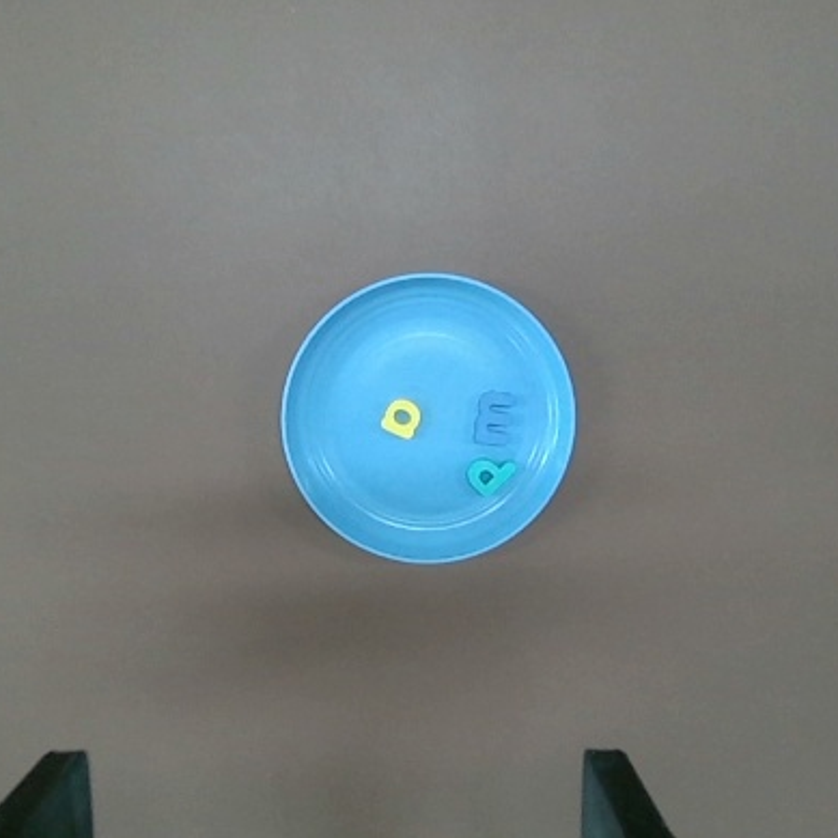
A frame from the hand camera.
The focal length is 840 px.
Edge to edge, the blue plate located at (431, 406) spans 19.5 centimetres.
